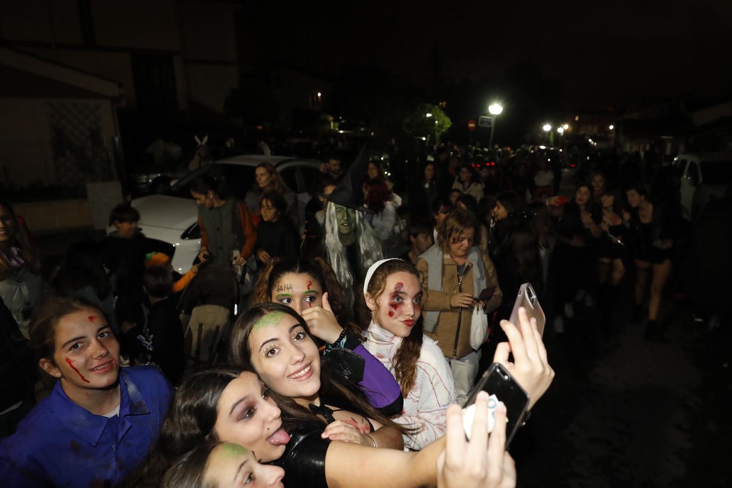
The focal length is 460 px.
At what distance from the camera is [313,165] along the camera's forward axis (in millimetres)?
9204

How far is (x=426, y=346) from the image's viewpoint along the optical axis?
2.36 metres

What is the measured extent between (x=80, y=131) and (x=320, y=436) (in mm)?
15362

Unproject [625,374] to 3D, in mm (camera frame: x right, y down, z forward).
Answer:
(2918, 1466, 4954)

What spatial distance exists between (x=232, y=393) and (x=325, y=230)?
3557 millimetres

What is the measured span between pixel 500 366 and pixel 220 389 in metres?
0.91

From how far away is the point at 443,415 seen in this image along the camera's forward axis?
226 centimetres

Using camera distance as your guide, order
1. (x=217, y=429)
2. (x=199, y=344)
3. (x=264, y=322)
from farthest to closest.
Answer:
(x=199, y=344), (x=264, y=322), (x=217, y=429)

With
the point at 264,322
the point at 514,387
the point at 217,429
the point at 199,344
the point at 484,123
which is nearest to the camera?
the point at 514,387

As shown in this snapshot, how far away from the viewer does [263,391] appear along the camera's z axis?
4.99 ft

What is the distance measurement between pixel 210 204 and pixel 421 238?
2.67m

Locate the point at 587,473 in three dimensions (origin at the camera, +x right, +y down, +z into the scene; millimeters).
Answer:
(1794, 1854, 3563)

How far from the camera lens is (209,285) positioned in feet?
12.5

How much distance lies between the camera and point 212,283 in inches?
150

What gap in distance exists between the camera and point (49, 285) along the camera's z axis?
14.0 ft

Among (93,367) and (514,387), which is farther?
(93,367)

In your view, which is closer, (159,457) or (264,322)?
(159,457)

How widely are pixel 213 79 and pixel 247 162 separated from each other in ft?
76.1

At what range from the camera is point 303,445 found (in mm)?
1337

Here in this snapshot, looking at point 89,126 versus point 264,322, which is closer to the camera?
point 264,322

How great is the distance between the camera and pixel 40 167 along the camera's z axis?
1284 cm

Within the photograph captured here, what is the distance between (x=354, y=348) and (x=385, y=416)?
0.36 meters

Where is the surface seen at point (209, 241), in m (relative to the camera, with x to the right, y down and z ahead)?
(-1.93, -0.01, 5.89)
